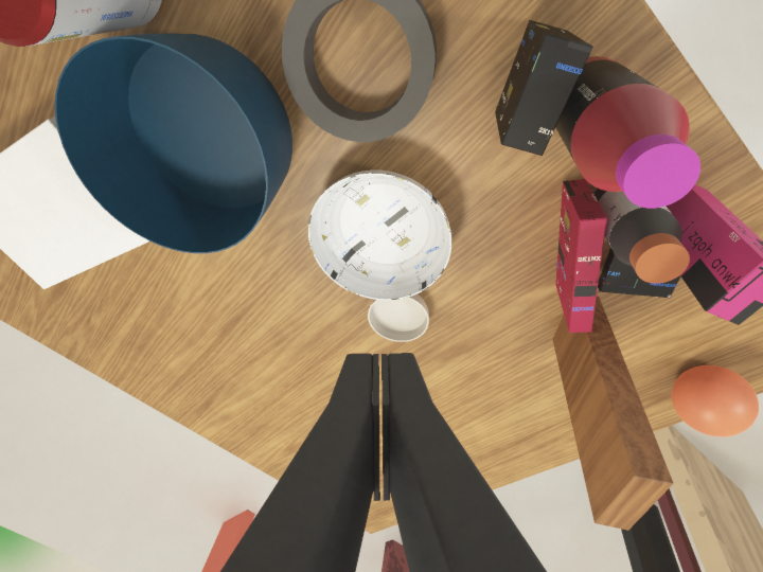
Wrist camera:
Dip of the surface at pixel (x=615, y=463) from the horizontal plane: 90°
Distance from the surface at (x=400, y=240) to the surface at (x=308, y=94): 5.7 inches
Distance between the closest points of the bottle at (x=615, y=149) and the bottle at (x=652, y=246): 1.6 inches
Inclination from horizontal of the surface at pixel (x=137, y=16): 90°
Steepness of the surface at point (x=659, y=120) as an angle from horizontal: 65°
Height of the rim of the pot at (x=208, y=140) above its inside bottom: 2.8 inches
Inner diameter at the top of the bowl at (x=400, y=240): 4.8 inches
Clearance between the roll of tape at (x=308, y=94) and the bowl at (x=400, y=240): 0.8 inches
